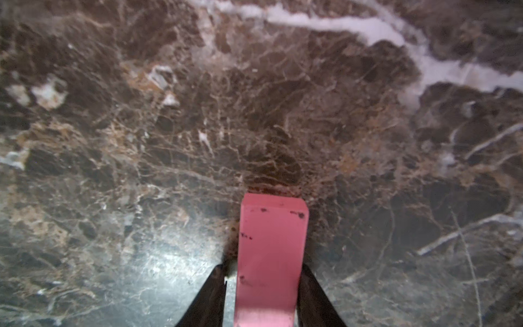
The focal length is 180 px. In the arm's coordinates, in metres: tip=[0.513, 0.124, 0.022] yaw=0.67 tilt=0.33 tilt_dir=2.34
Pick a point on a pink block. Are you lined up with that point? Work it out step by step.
Pink block: pixel (274, 217)
Going straight down, the gripper lands at: (260, 272)
Gap right in the picture ~ 0.006 m
Gap up in the picture ~ 0.033 m
Picture right, in the arm's axes = (cos(yaw), sin(yaw)) = (cos(0.67), sin(0.67)) = (0.784, 0.621)
Picture up, in the arm's axes = (-sin(yaw), cos(yaw)) = (-0.621, 0.784)
Move = gap right * picture right + gap up * picture up = 0.006 * (0.784, 0.621) + 0.033 * (-0.621, 0.784) = (-0.016, 0.030) m
Target = tip + move = (0.513, 0.124) + (-0.016, 0.030) = (0.497, 0.154) m
Length of the move = sqrt((-0.016)**2 + 0.030**2) = 0.034 m
Lined up (within 0.02 m)? 0.034 >= 0.02, so no
